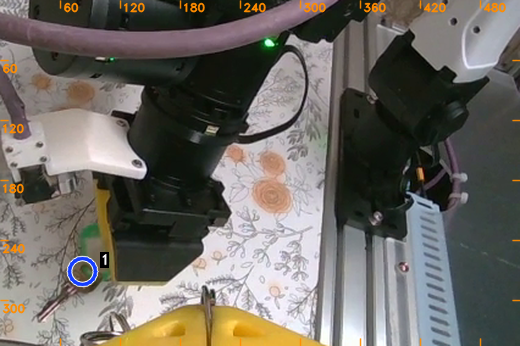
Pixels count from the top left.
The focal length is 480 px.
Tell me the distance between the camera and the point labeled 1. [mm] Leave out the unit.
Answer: 355
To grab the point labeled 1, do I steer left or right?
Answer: left
